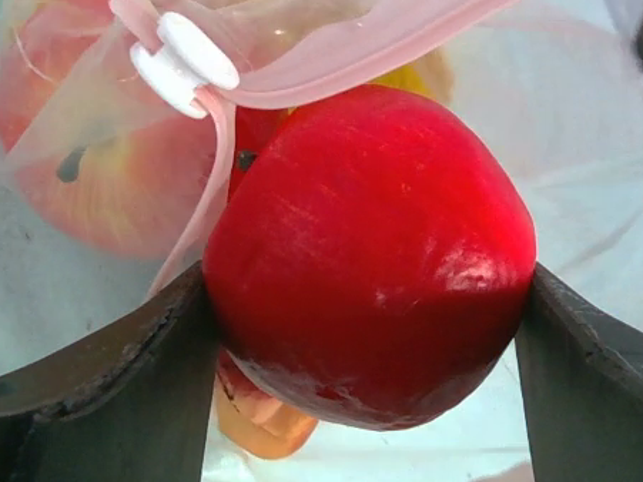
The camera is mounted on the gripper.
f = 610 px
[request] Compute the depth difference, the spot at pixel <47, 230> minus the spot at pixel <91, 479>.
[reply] ~5.3 inches
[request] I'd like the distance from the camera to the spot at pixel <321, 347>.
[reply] ~4.5 inches
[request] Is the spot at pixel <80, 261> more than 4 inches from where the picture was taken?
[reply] yes
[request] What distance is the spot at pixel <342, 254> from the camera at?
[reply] ~4.3 inches
